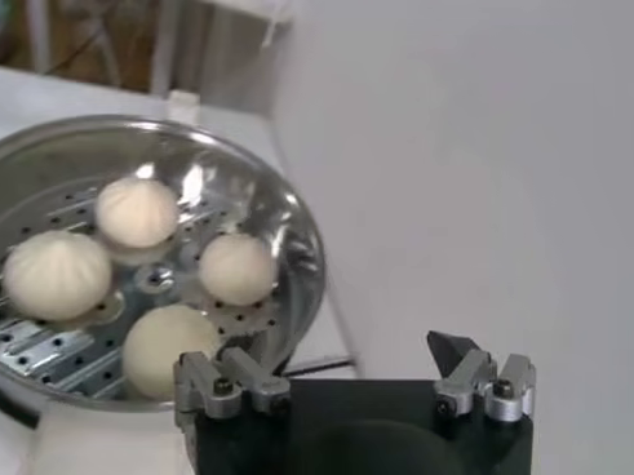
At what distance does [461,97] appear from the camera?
0.459 m

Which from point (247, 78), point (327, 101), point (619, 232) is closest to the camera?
point (619, 232)

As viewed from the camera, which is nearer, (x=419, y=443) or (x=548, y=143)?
(x=419, y=443)

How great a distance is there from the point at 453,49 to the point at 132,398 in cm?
46.2

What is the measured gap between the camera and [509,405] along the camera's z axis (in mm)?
144

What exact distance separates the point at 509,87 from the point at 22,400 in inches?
18.74

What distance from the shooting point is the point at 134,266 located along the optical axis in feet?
1.316

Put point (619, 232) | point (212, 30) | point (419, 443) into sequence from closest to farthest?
point (419, 443) < point (619, 232) < point (212, 30)

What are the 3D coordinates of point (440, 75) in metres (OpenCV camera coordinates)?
(0.142, -0.185, 0.486)

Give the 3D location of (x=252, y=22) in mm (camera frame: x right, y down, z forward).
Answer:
(-152, -507, 1017)

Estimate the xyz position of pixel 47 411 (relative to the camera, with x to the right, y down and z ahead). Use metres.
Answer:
(-0.161, 0.104, 0.257)

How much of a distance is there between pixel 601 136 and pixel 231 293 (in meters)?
0.338

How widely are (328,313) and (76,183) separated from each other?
0.375 meters

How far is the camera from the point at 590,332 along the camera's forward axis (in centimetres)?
33.8

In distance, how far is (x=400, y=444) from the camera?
13.0cm

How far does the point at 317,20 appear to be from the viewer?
2.419 feet

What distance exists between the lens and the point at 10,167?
36.4 cm

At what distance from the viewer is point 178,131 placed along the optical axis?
0.451 meters

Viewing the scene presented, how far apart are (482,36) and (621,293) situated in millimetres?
283

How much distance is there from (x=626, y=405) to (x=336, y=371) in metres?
0.342

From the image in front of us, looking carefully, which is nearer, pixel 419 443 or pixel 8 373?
pixel 419 443

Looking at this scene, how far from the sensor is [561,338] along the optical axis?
35.9cm

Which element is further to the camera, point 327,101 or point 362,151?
point 327,101
